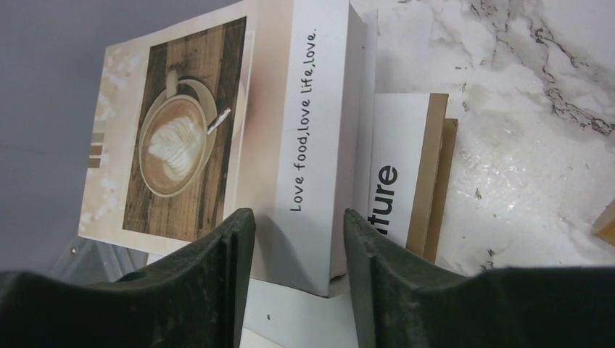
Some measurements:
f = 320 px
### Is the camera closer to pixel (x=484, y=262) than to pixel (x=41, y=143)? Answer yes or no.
yes

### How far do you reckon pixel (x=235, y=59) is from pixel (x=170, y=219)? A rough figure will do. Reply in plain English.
distance from pixel (x=235, y=59) to pixel (x=170, y=219) is roughly 10 centimeters

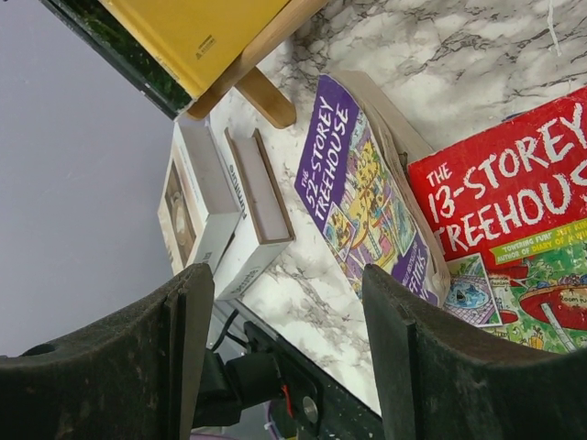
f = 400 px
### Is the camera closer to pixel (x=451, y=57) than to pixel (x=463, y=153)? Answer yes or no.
no

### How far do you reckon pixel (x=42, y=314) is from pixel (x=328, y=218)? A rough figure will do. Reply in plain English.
distance from pixel (x=42, y=314) to pixel (x=328, y=218) is roughly 53 centimeters

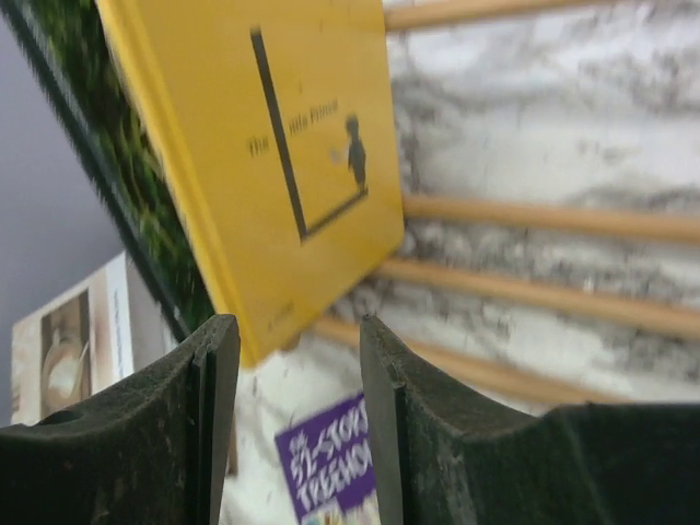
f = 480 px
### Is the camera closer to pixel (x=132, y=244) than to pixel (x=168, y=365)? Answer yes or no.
no

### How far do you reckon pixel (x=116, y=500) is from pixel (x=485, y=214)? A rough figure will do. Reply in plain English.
distance from pixel (x=116, y=500) to pixel (x=485, y=214) is roughly 28 centimeters

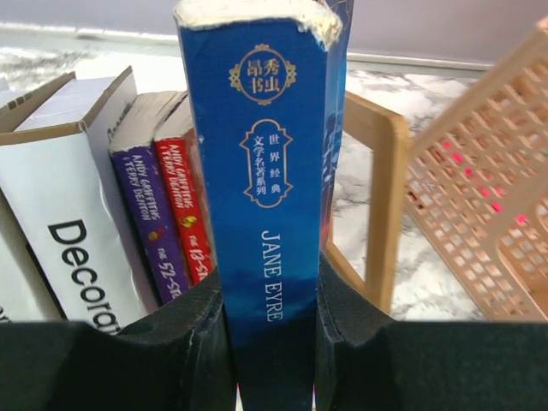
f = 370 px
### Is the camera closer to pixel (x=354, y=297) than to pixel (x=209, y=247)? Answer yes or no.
yes

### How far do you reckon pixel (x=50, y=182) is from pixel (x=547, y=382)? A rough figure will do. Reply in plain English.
distance from pixel (x=50, y=182) to pixel (x=547, y=382) is roughly 18 centimeters

